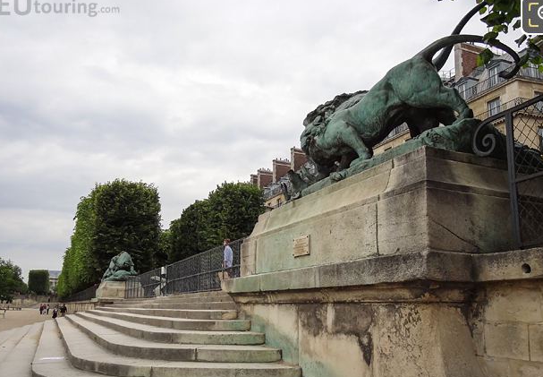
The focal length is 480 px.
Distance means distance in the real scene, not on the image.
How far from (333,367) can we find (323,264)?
99 centimetres

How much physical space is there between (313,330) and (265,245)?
5.65 feet

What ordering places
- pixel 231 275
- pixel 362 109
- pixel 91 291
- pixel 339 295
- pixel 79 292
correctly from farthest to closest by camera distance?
pixel 79 292 > pixel 91 291 > pixel 231 275 > pixel 362 109 > pixel 339 295

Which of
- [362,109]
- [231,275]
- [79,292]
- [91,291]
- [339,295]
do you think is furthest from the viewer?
[79,292]

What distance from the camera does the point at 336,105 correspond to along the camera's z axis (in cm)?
642

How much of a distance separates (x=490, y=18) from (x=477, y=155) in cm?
187

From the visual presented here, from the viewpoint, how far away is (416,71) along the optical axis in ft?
16.1

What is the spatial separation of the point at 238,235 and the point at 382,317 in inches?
1096

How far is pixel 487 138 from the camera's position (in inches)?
172

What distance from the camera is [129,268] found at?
26814 mm

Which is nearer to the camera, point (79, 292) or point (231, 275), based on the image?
point (231, 275)

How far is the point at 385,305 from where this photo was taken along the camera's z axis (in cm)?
398

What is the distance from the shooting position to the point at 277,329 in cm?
572

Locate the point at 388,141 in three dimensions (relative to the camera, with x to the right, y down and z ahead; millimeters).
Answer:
(7868, -3179, 32316)

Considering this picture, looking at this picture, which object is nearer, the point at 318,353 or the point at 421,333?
the point at 421,333

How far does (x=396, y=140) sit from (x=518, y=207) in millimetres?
29311

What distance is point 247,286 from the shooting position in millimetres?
6313

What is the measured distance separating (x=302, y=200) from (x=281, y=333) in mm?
1631

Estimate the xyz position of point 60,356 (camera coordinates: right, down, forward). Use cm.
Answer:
(-337, 268, 766)

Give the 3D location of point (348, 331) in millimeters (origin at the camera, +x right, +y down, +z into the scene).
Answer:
(706, 1313, 4386)

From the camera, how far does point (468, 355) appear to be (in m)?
3.59

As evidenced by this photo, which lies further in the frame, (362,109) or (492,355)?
(362,109)

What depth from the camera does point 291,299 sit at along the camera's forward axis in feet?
17.7
